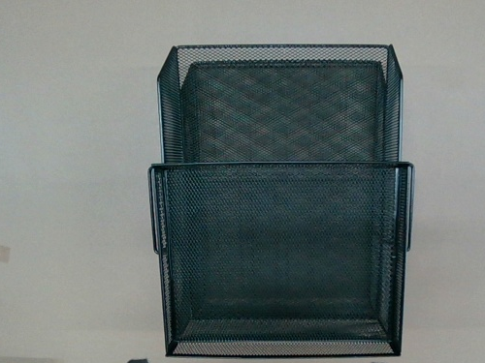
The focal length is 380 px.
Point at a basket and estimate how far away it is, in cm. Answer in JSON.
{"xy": [281, 188], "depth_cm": 51.0}
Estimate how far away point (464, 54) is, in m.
0.484
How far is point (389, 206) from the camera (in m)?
0.413
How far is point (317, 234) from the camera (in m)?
0.520
